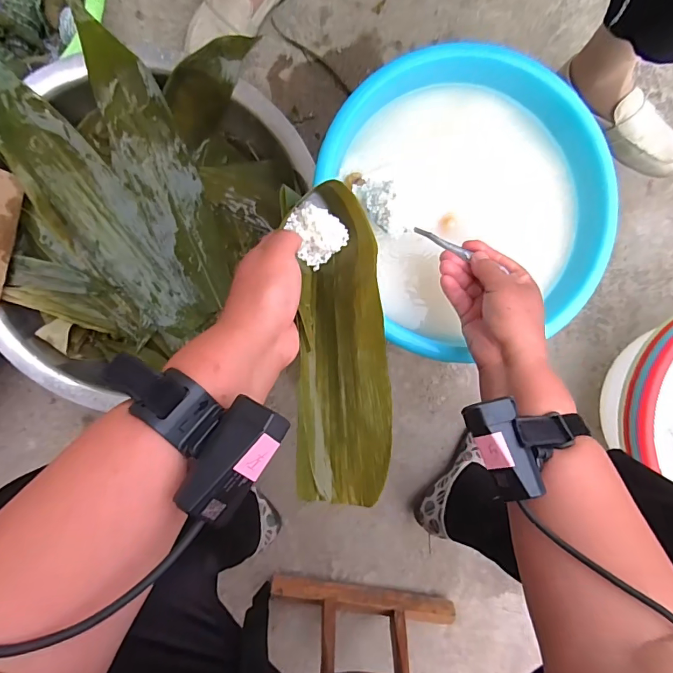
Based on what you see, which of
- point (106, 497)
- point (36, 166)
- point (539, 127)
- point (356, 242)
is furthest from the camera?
point (36, 166)

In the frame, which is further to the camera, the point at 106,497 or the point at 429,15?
the point at 429,15

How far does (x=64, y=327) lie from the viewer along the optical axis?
588mm

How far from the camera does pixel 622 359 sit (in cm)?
75.4

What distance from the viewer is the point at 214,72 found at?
545mm

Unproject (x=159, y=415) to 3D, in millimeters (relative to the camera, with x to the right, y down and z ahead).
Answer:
(-102, 46, 246)

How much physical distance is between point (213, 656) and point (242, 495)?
0.197m

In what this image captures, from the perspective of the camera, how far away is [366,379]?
13.55 inches

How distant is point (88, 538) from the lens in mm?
219

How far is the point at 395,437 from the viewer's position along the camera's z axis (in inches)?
29.16

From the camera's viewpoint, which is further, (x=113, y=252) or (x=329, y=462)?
(x=113, y=252)

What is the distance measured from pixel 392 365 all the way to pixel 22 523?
1.924 feet

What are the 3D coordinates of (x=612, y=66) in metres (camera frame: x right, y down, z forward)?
(0.409, -0.400, 0.633)

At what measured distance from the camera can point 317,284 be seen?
0.388m

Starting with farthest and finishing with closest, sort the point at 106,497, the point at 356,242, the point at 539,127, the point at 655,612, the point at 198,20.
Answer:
1. the point at 198,20
2. the point at 539,127
3. the point at 356,242
4. the point at 655,612
5. the point at 106,497

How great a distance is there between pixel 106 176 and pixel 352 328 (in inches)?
17.96

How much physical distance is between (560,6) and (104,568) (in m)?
1.008

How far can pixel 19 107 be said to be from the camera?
525 mm

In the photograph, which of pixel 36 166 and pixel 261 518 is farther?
pixel 261 518

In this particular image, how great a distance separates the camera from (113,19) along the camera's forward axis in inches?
26.57

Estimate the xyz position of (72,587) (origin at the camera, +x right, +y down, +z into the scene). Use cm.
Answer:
(-13.1, 12.5, 21.2)

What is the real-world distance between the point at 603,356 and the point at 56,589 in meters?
0.848

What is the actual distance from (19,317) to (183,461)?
46.7 centimetres
